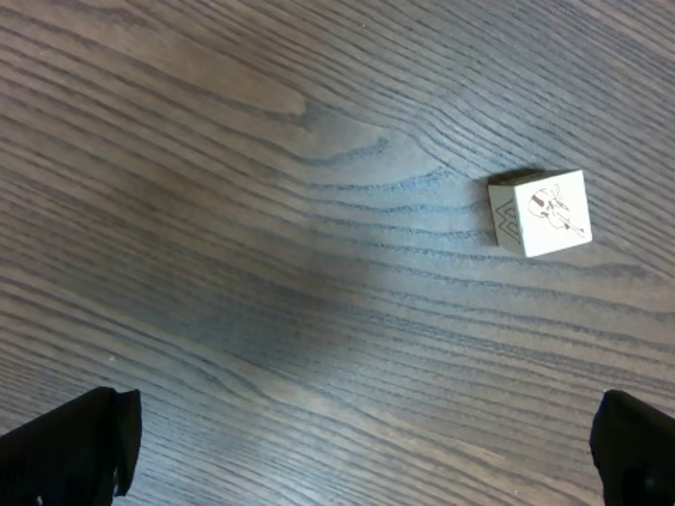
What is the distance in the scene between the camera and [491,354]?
226mm

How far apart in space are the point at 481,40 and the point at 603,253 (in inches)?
4.70

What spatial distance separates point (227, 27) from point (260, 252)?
0.322 feet

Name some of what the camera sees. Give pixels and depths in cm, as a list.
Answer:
- whitish picture cube [542,212]: 18.6 cm

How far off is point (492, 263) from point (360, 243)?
0.214 ft

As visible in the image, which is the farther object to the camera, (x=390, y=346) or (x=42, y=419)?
(x=390, y=346)

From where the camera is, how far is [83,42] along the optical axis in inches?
7.59

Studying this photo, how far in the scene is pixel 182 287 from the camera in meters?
0.211

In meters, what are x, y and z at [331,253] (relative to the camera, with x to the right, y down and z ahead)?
(-0.003, 0.000, 0.213)

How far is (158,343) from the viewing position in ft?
0.701

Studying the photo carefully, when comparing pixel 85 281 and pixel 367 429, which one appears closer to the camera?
pixel 85 281

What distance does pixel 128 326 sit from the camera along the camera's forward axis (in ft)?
0.694

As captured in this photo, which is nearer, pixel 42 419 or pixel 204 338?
pixel 42 419

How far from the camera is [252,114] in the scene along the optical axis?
7.94 inches

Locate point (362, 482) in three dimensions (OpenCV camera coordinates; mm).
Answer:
(13, 118, 232)

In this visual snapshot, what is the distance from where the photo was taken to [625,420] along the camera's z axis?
79 mm

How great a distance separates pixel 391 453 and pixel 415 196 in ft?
0.426

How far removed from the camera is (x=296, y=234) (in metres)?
0.211
